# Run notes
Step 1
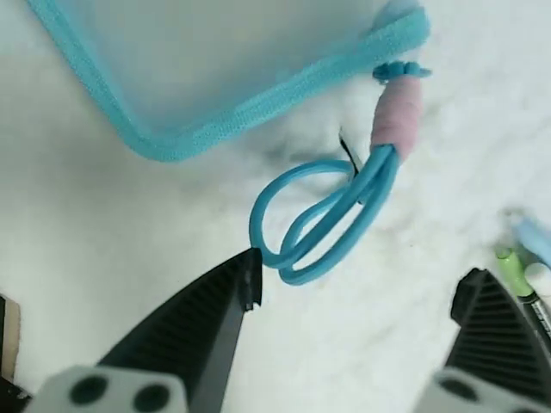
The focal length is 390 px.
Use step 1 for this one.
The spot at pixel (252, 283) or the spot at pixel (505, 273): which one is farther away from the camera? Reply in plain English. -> The spot at pixel (505, 273) sits farther back.
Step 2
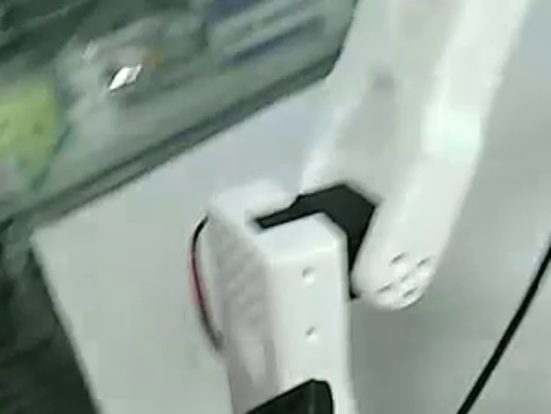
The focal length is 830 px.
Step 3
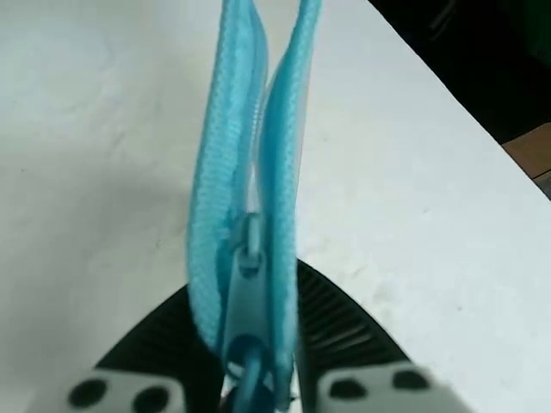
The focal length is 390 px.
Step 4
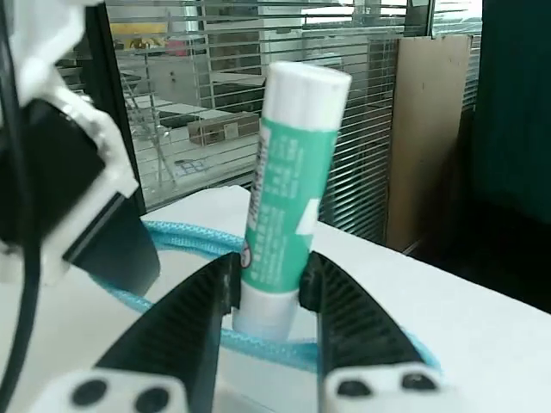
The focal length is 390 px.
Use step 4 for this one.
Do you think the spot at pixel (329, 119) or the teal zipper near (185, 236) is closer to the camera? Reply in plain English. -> That would be the spot at pixel (329, 119).
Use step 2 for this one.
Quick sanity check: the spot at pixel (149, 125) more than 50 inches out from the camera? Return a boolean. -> false
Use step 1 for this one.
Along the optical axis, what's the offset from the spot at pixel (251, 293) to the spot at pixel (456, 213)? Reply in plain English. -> Looks like 2.7 inches.
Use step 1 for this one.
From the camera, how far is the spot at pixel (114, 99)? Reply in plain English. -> I'd estimate 6.6 inches.
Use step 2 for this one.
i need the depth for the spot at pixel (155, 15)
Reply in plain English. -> 34.7 inches from the camera.
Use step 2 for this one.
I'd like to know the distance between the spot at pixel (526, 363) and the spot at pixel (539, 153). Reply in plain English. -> About 6.9 inches.
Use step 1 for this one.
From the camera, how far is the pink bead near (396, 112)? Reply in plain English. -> I'd say 4.8 inches.
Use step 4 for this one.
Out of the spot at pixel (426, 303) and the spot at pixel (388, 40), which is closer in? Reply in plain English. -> Should be the spot at pixel (426, 303).
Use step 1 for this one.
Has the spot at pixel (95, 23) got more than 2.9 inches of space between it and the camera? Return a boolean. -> true
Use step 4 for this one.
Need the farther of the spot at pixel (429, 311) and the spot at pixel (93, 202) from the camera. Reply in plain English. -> The spot at pixel (429, 311), by depth.
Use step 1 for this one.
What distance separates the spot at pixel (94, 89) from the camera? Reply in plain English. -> That's 6.5 inches.
